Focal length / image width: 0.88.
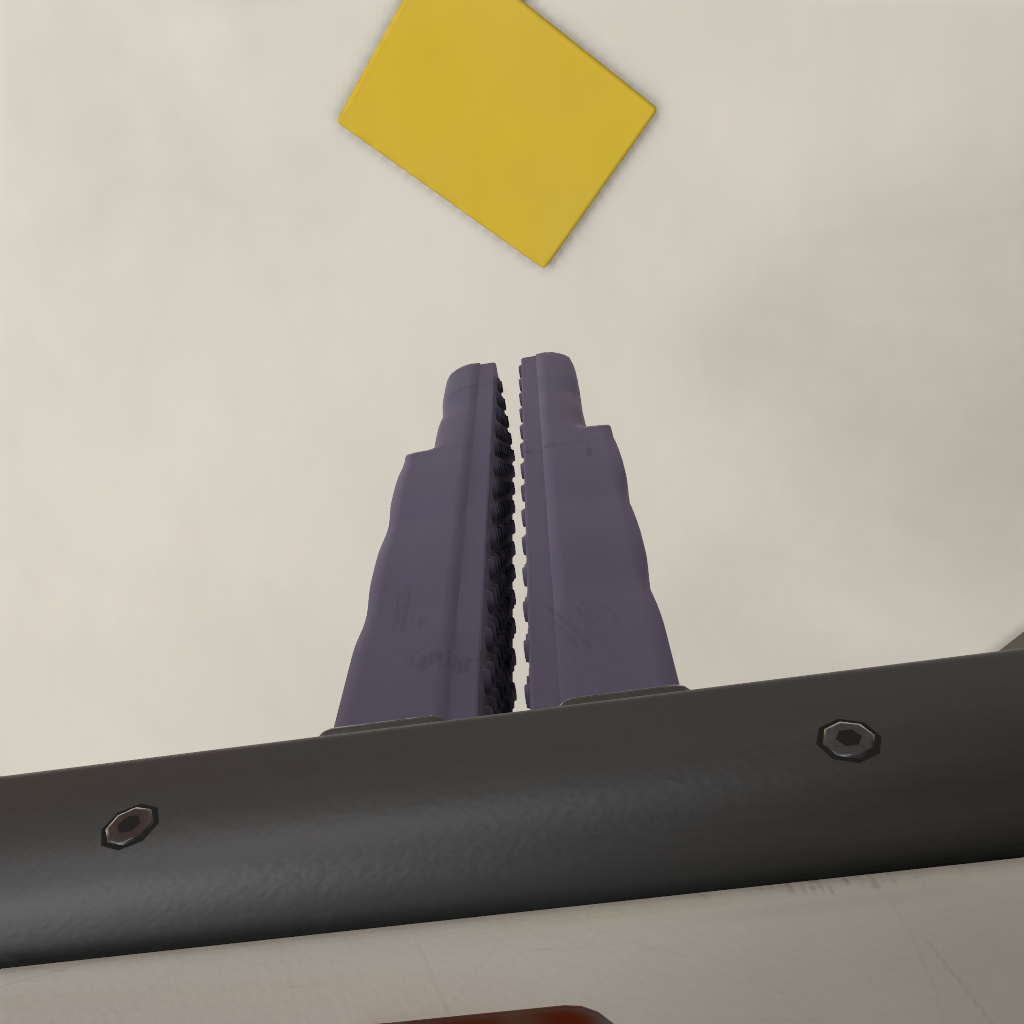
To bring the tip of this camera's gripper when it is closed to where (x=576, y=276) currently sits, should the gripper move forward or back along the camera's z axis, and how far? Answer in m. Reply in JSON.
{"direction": "forward", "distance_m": 0.099}

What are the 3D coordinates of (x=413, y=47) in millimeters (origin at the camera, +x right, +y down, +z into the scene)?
(-29, -139, 272)

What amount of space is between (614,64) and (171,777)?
259 mm

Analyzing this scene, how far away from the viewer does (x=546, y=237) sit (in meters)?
0.298

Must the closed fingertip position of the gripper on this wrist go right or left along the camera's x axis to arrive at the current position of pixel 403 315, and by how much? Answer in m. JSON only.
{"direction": "left", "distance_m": 0.039}

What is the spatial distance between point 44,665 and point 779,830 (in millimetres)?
399

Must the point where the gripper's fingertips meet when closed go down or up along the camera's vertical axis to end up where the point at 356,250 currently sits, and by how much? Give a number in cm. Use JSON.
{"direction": "up", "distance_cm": 6.4}

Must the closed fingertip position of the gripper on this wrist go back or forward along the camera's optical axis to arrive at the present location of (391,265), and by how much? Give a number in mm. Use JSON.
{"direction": "forward", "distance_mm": 100}

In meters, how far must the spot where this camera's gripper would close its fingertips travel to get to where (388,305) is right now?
0.124

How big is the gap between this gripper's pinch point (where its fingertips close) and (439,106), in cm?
12.7

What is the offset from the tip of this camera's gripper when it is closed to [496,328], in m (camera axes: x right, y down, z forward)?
(-0.006, -0.040, 0.109)

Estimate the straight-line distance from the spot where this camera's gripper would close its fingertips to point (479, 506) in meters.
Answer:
0.070

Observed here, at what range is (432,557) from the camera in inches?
5.01

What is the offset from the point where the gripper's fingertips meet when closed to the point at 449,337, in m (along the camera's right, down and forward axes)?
(-0.023, -0.037, 0.111)

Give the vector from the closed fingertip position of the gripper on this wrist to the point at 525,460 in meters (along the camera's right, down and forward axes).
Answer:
(0.001, 0.015, -0.054)

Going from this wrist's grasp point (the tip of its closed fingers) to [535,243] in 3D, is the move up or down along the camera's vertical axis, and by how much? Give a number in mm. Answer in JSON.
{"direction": "up", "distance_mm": 65}

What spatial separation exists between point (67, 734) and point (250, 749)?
0.384m

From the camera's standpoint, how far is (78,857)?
0.240ft

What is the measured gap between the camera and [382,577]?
12.5cm

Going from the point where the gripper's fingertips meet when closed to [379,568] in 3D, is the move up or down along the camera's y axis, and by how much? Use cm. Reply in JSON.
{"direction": "down", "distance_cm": 3.1}
